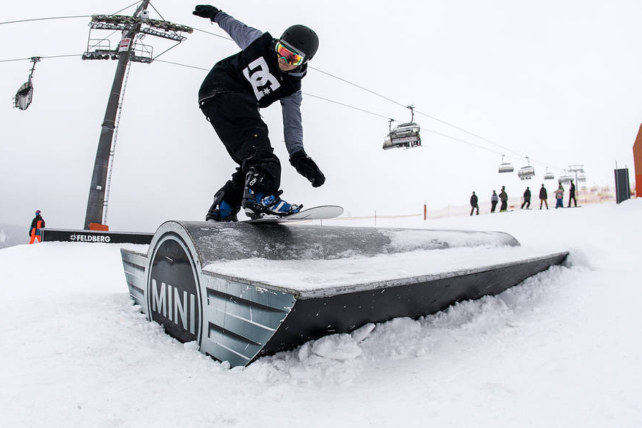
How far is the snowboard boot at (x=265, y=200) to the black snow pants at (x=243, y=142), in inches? about 16.8 inches
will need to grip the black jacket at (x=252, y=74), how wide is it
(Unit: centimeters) about 48.0 centimeters
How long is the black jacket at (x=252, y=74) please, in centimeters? about 72.4 centimeters
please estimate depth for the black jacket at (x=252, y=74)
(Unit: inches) about 129.7 inches
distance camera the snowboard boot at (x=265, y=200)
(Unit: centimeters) about 311.4 centimeters
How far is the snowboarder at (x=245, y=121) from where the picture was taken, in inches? about 126.8 inches
